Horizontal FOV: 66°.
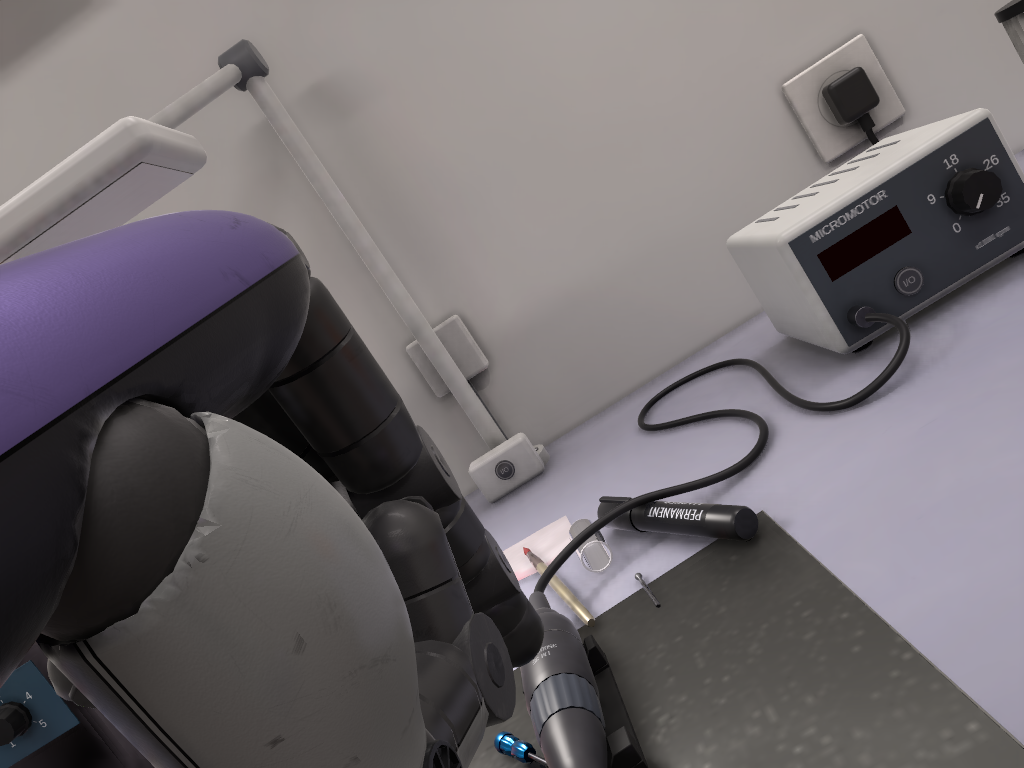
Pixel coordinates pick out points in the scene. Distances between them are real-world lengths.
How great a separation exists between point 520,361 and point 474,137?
0.717 feet

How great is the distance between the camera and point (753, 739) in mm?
257

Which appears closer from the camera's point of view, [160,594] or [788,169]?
[160,594]

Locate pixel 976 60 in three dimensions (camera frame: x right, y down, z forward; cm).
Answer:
(42.7, -29.7, 72.7)

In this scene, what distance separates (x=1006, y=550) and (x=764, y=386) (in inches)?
11.99

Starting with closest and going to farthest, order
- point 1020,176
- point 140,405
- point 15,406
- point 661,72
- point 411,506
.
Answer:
point 15,406 → point 140,405 → point 411,506 → point 1020,176 → point 661,72

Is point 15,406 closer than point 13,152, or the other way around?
point 15,406

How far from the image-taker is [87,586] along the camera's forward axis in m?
0.113

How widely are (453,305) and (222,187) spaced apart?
0.817ft

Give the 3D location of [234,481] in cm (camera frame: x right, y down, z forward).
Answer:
(-4.4, 1.5, 12.5)

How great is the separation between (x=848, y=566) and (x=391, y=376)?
546 millimetres

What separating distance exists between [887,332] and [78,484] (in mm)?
514

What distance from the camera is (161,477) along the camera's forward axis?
118mm

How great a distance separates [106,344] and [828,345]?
0.483 meters

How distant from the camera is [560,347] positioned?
781 millimetres

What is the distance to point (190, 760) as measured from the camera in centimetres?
12.7

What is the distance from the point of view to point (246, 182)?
0.762 meters

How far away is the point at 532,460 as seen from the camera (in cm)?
70.3

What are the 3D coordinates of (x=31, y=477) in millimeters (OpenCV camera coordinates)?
(-61, 12, 101)

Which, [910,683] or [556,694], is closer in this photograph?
[910,683]

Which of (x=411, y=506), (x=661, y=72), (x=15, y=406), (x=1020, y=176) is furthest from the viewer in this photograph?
(x=661, y=72)

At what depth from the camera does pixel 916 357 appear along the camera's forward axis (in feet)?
1.495

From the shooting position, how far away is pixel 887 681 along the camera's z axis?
0.246 m
